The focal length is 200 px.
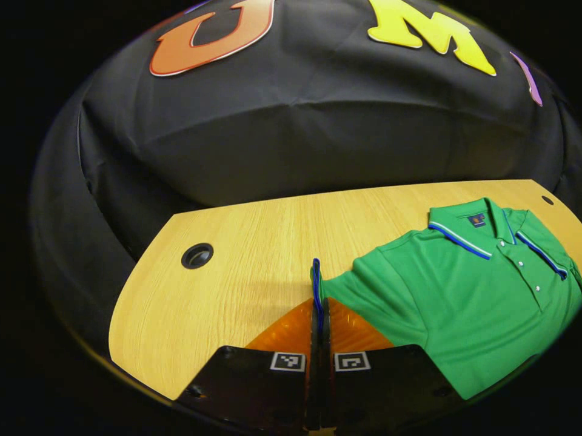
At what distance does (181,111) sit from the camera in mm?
250

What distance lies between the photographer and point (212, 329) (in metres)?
0.143

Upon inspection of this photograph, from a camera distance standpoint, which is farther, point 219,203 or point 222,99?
point 219,203

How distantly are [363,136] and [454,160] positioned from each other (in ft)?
0.712

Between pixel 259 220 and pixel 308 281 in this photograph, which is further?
pixel 259 220

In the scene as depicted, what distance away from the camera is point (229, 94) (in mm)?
243

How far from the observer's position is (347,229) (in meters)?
0.240

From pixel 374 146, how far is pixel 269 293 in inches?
11.80

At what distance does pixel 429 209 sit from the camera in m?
0.240

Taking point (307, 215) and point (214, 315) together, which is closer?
point (214, 315)

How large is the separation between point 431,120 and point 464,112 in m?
0.095

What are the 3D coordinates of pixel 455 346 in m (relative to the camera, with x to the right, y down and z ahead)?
(0.123, 0.118, 0.076)

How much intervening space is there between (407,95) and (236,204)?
0.381 metres

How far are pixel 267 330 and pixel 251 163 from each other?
290 millimetres

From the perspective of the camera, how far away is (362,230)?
23.3cm

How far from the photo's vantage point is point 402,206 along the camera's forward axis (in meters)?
0.261

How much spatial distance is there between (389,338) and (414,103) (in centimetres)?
38.3

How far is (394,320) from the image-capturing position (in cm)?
12.3

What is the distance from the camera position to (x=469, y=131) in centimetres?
23.0

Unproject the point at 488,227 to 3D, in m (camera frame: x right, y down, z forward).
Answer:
(0.287, 0.014, 0.172)

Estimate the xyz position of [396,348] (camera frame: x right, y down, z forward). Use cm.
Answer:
(4.3, 6.6, 5.7)
